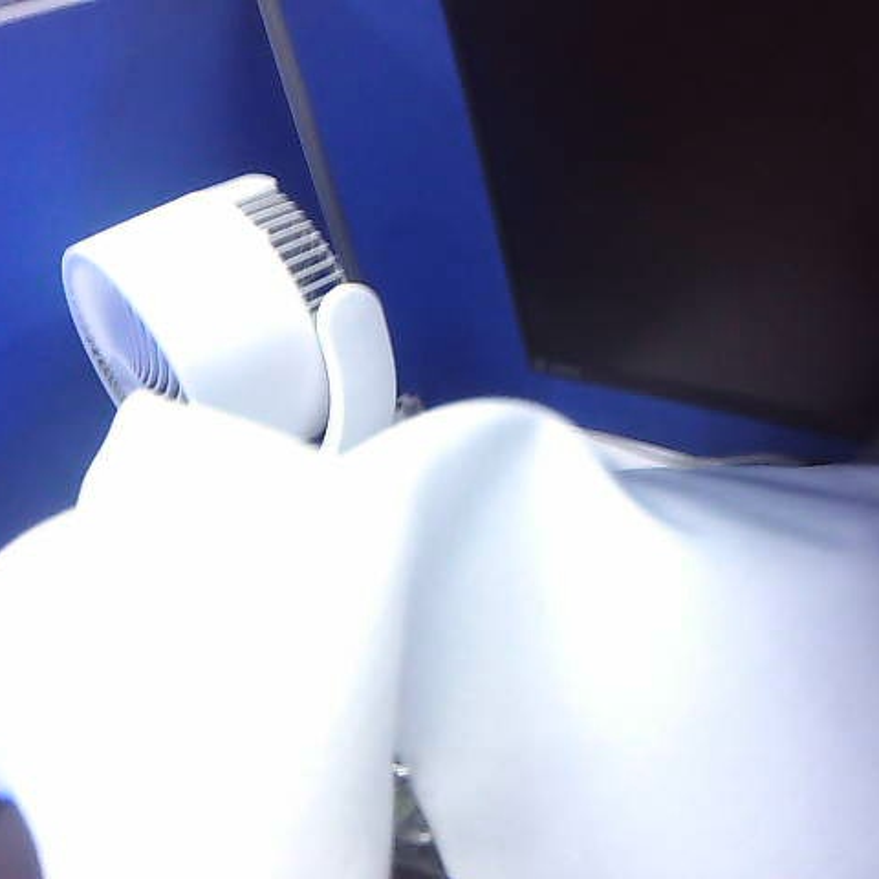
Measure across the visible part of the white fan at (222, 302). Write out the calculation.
Physical size ≈ 18.0 cm
Opposite edges: (178, 200), (276, 427)
Size in the image = √((276 − 178)² + (427 − 200)²) = 247 px
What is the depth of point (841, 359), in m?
0.33
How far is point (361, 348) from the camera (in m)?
0.57
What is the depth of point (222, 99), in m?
0.71
